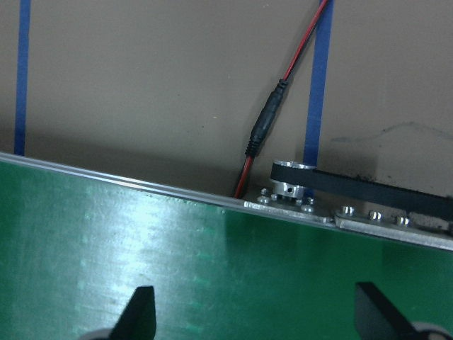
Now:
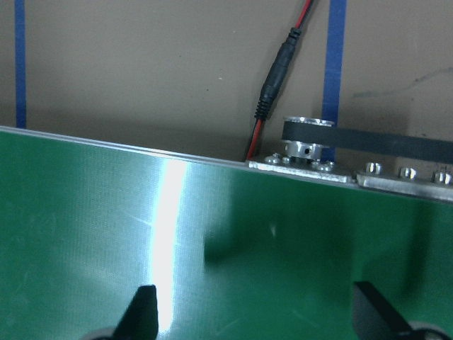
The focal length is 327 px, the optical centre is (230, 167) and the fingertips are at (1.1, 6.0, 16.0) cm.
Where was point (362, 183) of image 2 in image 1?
[339, 225]
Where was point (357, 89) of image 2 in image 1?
[334, 135]
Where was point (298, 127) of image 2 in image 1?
[285, 170]
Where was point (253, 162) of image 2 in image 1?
[248, 202]
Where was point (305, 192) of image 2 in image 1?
[291, 230]
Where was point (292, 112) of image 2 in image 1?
[278, 152]
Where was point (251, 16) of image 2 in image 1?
[245, 65]
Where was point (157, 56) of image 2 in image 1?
[157, 93]
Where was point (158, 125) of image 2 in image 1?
[156, 156]
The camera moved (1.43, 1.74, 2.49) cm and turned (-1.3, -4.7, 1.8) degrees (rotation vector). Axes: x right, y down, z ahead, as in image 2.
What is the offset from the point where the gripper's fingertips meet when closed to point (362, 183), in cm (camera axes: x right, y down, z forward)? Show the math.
Same point in image 1: (339, 225)
Lens distortion: small
Corrected for the turn = (339, 225) rotated by (1.3, 4.7, -1.8) degrees = (371, 215)
Parallax in y = 215 - 183 = 32 px
Pixels from centre = 215 - 167 = 48 px
Depth = (focal length * move down - pixels from centre * move ahead) / parallax = (327 * 1.74 - 48 * 2.49) / 32 = (568.98 - 119.52) / 32 = 449.46 / 32 = 14.0 cm
Right of the camera = (x - centre x) * depth / focal length = (362 - 230) * 14.0 / 327 = 5.7 cm
Down from the camera = (y - centre y) * depth / focal length = (183 - 167) * 14.0 / 327 = 0.7 cm
Offset = (right, down, depth) - fingertips = (5.7, 0.7, 14.0) - (1.1, 6.0, 16.0) = (4.6, -5.3, -2.0) cm
Between the fingers? no
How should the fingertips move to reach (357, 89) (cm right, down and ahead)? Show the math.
Same point in image 1: (334, 135)
Lens distortion: small
Corrected for the turn = (334, 135) rotated by (1.3, 4.7, -1.8) degrees = (363, 123)
Parallax in y = 123 - 89 = 34 px
Pixels from centre = 123 - 167 = -44 px
Depth = (focal length * move down - pixels from centre * move ahead) / parallax = (327 * 1.74 - (-44) * 2.49) / 34 = (568.98 - (-109.56)) / 34 = 678.54 / 34 = 20.0 cm
Right of the camera = (x - centre x) * depth / focal length = (357 - 230) * 20.0 / 327 = 7.8 cm
Down from the camera = (y - centre y) * depth / focal length = (89 - 167) * 20.0 / 327 = -4.8 cm
Offset = (right, down, depth) - fingertips = (7.8, -4.8, 20.0) - (1.1, 6.0, 16.0) = (6.7, -10.8, 4.0) cm
Between the fingers? no
